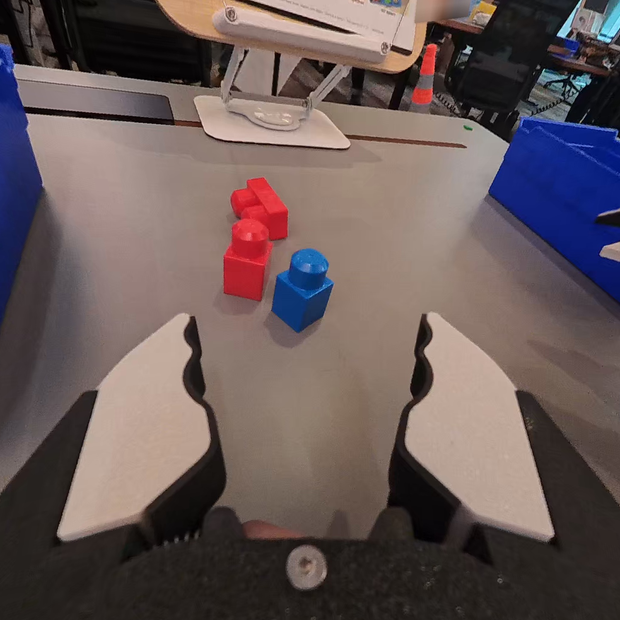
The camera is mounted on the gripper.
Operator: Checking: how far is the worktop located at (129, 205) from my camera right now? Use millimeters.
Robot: Approx. 333 millimeters.
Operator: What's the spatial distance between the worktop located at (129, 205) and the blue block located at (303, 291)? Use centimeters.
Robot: Approx. 21.4 centimeters.
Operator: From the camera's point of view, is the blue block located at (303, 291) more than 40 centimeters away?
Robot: Nope.
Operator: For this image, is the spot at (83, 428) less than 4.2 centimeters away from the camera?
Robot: Nope.
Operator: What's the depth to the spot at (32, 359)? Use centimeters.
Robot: Approx. 20.4 centimeters.
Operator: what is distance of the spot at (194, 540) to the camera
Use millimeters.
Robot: Approx. 49 millimeters.
